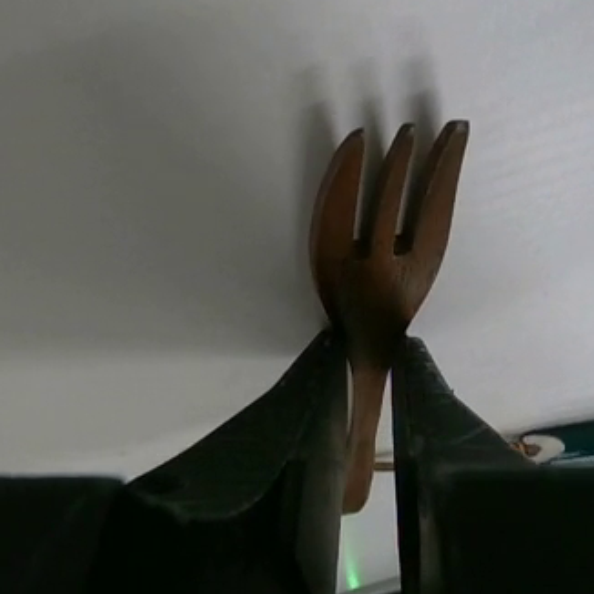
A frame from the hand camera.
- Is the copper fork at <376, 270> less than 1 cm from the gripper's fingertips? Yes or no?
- No.
